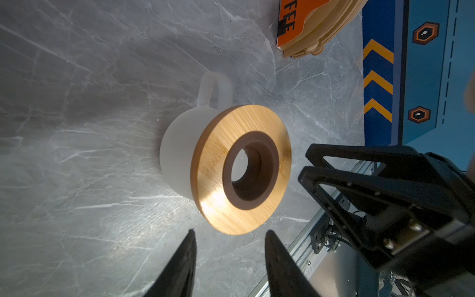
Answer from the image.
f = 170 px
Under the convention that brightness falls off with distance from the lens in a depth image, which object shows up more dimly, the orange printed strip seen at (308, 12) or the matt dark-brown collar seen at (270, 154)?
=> the orange printed strip
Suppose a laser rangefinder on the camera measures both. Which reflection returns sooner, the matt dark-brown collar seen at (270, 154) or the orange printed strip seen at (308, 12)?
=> the matt dark-brown collar
